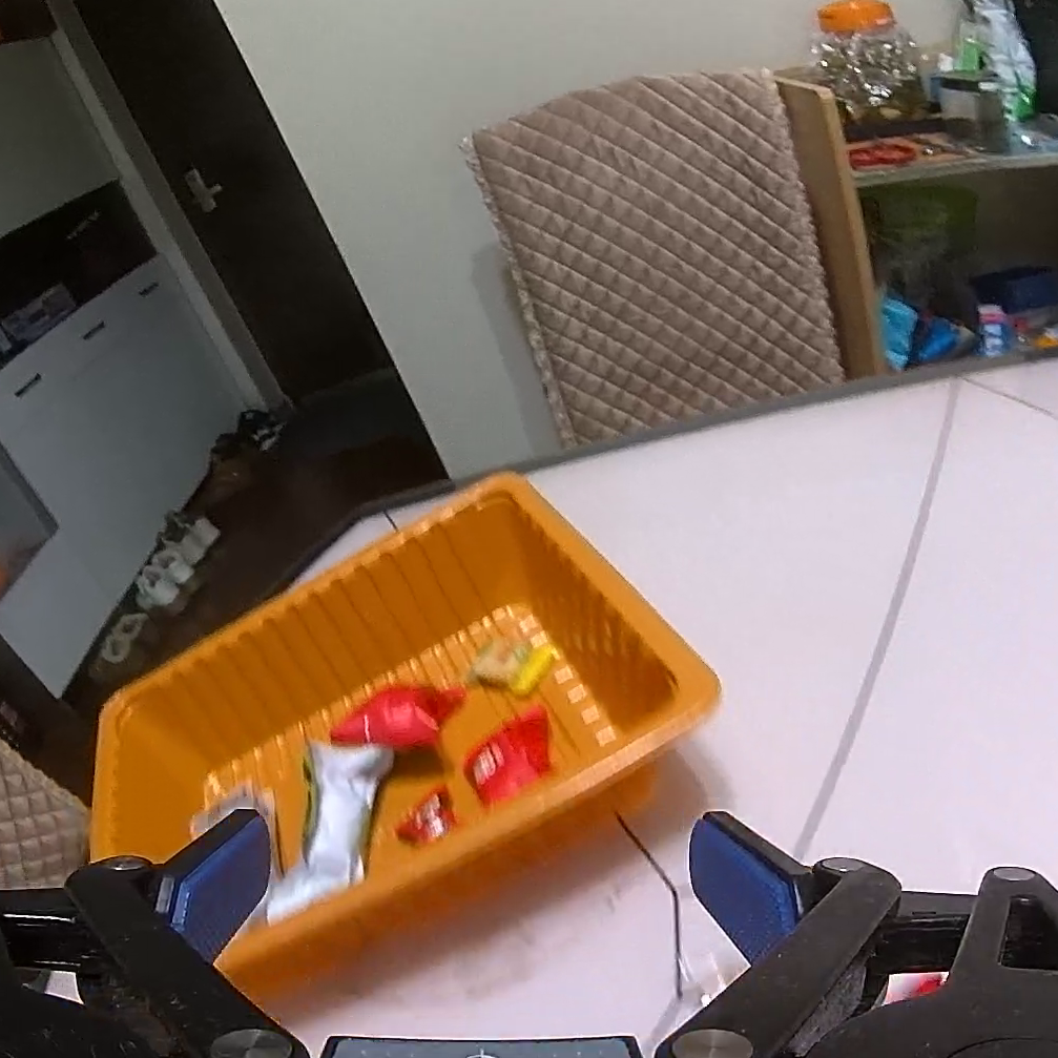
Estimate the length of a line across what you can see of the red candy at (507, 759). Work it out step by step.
Physical size ~ 4.2 cm
Edges: (471, 783), (549, 733)
Size in the image = sqrt((549 - 471)**2 + (783 - 733)**2) = 93 px
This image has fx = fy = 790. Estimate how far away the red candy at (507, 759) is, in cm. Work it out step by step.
Distance from the camera = focal length * physical size / size in the image = 790 * 4.2 / 93 = 35.7 cm
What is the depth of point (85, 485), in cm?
218.8
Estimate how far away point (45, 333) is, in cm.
210.8
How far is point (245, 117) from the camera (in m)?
2.368
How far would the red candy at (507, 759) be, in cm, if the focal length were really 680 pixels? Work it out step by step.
Distance from the camera = focal length * physical size / size in the image = 680 * 4.2 / 93 = 30.7 cm
